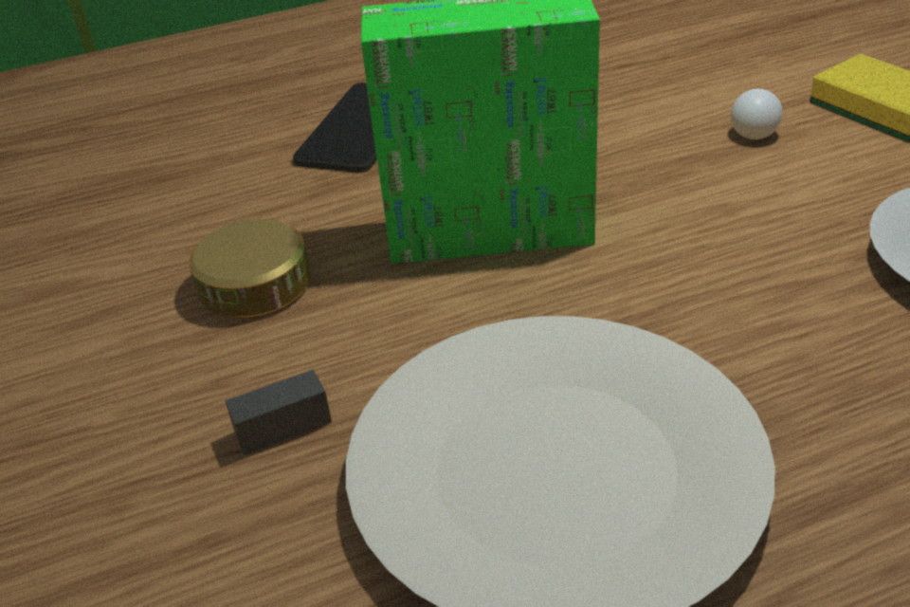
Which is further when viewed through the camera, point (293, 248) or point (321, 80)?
point (321, 80)

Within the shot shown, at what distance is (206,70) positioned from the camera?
105.1 cm

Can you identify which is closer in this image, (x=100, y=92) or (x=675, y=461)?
(x=675, y=461)

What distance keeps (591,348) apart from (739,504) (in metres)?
0.150

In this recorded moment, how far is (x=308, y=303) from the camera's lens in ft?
2.353

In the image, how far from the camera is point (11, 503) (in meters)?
0.585

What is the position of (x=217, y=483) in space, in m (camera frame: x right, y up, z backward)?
(-0.142, -0.108, -0.586)

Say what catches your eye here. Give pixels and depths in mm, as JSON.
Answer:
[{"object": "can", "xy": [249, 267], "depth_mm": 698}, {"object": "ball", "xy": [756, 114], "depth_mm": 828}]

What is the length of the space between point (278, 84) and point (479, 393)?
52.0 centimetres

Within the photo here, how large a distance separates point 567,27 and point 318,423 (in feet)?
0.993

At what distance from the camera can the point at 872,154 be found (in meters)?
0.824

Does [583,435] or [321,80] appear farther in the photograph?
[321,80]

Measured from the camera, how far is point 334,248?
2.531 ft

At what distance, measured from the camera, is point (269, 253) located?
2.329 feet

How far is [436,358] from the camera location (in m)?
0.635

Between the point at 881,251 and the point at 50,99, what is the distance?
81.5 centimetres

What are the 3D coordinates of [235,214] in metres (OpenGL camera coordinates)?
(-0.184, 0.074, -0.820)

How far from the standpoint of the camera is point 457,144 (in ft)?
2.259
